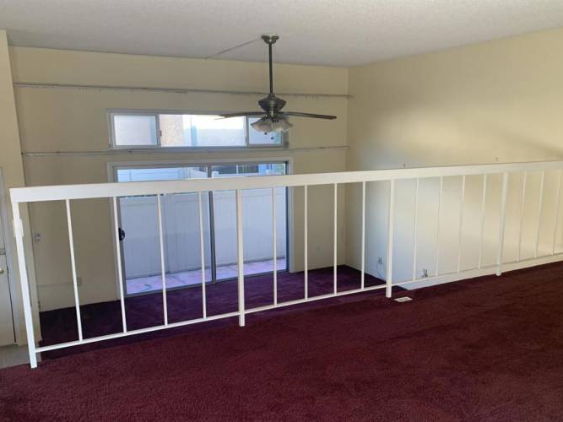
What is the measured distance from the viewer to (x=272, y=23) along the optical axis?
4.06 meters

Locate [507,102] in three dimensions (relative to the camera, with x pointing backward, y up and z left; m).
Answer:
(-4.70, 1.20, -2.49)

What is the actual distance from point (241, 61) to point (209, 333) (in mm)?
5099

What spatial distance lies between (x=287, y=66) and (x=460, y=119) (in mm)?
2958

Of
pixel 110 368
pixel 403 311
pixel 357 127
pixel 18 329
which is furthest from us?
pixel 357 127

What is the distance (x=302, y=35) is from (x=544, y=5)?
229 centimetres

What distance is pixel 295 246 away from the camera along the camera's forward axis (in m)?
7.64

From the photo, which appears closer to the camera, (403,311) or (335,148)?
(403,311)

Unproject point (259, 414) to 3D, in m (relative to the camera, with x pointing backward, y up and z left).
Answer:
(-1.75, -0.81, 0.09)

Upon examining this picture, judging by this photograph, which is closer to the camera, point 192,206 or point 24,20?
point 24,20

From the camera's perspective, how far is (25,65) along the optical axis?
5.53 metres

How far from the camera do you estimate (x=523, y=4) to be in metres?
3.33

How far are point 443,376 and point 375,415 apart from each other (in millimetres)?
454

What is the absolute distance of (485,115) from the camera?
4993mm

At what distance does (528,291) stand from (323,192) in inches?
193

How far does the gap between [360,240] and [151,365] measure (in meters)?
5.61

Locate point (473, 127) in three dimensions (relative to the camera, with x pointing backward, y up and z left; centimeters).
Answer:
(-518, 101, -232)

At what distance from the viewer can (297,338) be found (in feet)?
7.84

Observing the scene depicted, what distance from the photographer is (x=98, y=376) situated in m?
2.06

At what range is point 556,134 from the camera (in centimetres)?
418

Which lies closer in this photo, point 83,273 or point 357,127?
point 83,273

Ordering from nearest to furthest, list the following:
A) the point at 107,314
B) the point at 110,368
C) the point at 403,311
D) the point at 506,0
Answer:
the point at 110,368 < the point at 403,311 < the point at 506,0 < the point at 107,314

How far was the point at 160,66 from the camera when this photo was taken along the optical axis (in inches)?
245
